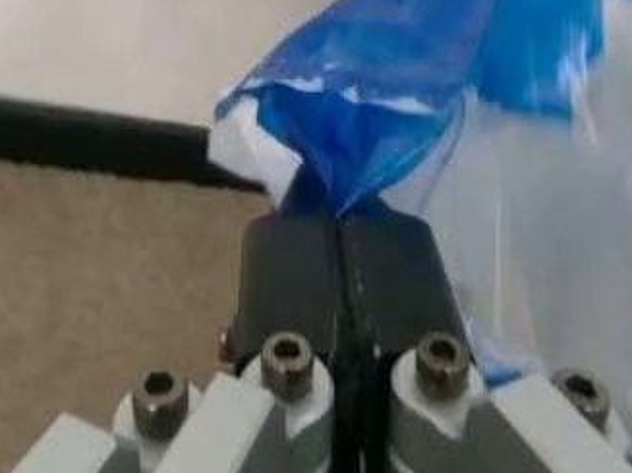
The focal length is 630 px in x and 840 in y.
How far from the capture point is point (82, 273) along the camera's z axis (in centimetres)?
53.7

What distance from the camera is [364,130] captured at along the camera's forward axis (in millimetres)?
132

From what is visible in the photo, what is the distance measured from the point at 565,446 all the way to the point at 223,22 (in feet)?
1.630

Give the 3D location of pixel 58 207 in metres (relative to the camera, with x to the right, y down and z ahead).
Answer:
(-0.239, -0.020, 0.568)

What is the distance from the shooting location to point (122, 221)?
0.587 m

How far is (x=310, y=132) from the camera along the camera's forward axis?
0.136 m

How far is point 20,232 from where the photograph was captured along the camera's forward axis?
1.749ft

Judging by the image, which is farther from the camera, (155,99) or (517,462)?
(155,99)

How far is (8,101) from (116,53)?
0.105 m

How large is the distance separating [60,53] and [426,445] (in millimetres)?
502

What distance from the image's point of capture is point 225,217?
0.636 meters

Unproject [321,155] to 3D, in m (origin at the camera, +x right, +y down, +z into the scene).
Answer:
(0.001, -0.013, 0.137)

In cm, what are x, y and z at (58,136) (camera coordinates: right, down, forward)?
(-24.0, -7.0, 56.9)

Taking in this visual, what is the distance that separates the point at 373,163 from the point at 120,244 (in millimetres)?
478

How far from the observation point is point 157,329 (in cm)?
53.7

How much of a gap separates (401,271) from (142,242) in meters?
0.499

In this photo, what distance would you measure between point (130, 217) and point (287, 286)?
0.514 metres

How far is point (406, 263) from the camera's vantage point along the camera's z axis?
0.117 metres

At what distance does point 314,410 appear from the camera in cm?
9.2
